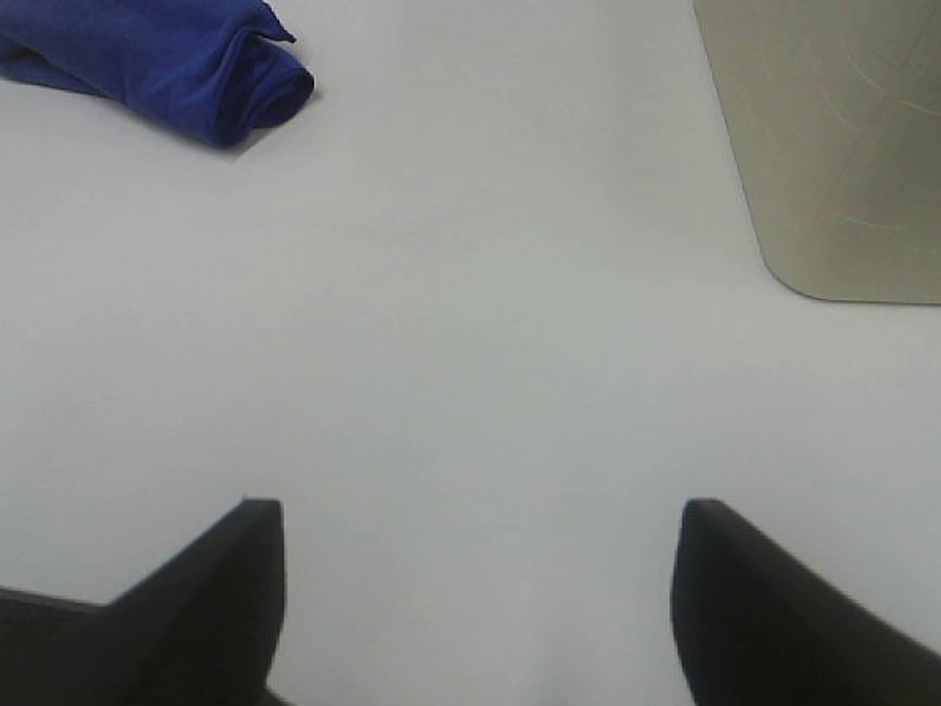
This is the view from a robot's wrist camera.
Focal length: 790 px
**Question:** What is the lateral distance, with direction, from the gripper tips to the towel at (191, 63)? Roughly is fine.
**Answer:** Left by 16 cm

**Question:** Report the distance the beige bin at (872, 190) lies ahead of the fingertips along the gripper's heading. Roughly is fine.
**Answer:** Approx. 23 cm

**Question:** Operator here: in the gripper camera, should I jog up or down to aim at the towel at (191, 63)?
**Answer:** Up

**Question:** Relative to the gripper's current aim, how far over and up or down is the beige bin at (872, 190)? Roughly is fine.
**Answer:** Right by 17 cm, up by 2 cm

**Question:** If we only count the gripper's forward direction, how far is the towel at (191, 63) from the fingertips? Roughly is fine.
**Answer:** Approx. 40 cm

